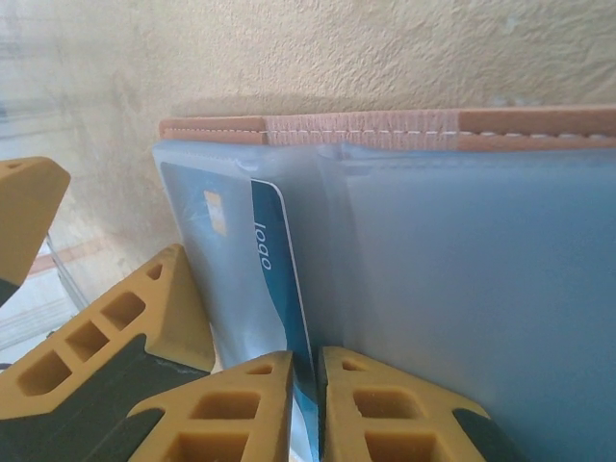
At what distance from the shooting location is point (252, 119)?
93 mm

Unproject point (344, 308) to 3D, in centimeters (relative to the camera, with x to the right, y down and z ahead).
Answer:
(0.9, 1.8, 8.6)

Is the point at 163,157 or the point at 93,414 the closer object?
the point at 93,414

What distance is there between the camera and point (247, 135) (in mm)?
96

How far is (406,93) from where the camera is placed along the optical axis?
6.2cm

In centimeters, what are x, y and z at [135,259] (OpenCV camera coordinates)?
(-10.0, 1.8, 22.1)

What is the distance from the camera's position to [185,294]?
118mm

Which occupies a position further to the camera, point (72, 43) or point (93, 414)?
point (72, 43)

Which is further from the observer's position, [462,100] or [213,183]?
[213,183]

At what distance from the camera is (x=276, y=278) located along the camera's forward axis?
9.0 centimetres

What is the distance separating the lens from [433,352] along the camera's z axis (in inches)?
2.84

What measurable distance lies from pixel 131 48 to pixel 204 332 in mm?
102

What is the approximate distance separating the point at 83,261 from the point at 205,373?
0.31 metres

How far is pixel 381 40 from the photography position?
0.203ft

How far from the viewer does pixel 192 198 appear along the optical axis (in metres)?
0.11

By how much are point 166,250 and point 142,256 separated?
9.4 cm

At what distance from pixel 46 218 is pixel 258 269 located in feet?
0.47
